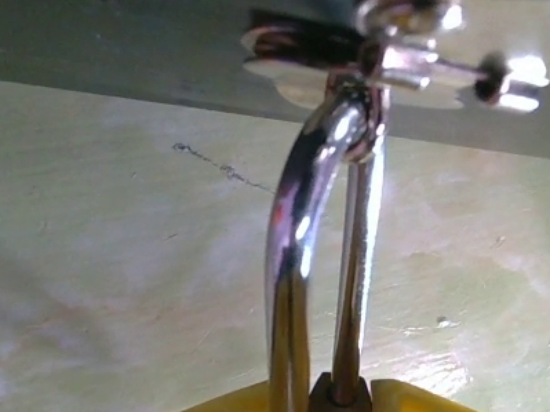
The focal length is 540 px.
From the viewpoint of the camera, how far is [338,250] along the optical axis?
0.13 metres

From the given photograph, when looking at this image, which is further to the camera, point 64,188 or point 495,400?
point 495,400

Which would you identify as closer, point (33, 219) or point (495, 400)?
point (33, 219)

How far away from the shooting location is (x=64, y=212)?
0.12 m

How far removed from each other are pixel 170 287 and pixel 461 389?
0.260ft

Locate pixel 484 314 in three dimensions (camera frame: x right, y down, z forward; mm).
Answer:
(55, 29, 138)

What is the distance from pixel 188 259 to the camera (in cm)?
12.1

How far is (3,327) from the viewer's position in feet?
0.37

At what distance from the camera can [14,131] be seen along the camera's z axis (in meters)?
0.11

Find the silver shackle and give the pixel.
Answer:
(292, 247)

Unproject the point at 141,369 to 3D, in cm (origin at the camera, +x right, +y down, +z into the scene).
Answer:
(-2.9, 3.6, 12.0)

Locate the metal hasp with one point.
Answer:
[488, 26]

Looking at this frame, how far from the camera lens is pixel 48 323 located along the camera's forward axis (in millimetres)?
116

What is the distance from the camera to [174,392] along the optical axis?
122mm

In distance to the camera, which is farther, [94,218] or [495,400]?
[495,400]

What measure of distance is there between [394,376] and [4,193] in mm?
98

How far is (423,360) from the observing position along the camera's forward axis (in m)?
0.14

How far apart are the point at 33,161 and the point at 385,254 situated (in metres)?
0.08

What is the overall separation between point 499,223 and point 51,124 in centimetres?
10.9
